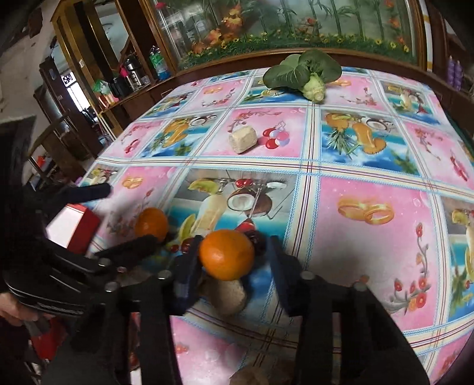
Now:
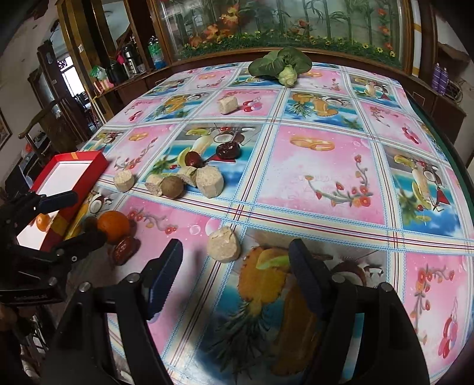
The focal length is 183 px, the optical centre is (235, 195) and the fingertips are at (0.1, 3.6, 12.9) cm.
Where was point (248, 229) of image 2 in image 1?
[279, 360]
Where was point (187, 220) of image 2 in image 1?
[200, 340]
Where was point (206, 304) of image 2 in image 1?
out of view
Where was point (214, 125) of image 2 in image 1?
[226, 175]
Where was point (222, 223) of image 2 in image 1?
[246, 352]
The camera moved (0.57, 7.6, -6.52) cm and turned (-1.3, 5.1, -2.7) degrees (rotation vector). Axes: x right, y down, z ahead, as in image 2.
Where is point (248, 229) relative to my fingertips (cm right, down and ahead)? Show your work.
Match in image 1: (279, 360)
Lens distortion: too large to triangulate
Depth ≈ 14.5 cm
Right of the camera = (x − centre x) × depth ÷ focal length = (248 − 235) × 14.5 ÷ 183 = 1.0 cm
Down from the camera = (y − centre y) × depth ÷ focal length = (229 − 195) × 14.5 ÷ 183 = 2.7 cm
From the fingertips = (right, down, depth) − fingertips = (1.0, 2.7, 14.5) − (0.1, 3.6, 12.9) = (0.9, -0.9, 1.6) cm
Would the fingertips close on that exact spot? no
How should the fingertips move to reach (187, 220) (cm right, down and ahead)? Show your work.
Match in image 1: (200, 340)
Lens distortion: too large to triangulate
Depth ≈ 16.0 cm
Right of the camera = (x − centre x) × depth ÷ focal length = (187 − 235) × 16.0 ÷ 183 = -4.2 cm
Down from the camera = (y − centre y) × depth ÷ focal length = (220 − 195) × 16.0 ÷ 183 = 2.2 cm
From the fingertips = (right, down, depth) − fingertips = (-4.2, 2.2, 16.0) − (0.1, 3.6, 12.9) = (-4.3, -1.4, 3.1) cm
Would the fingertips close on that exact spot? no
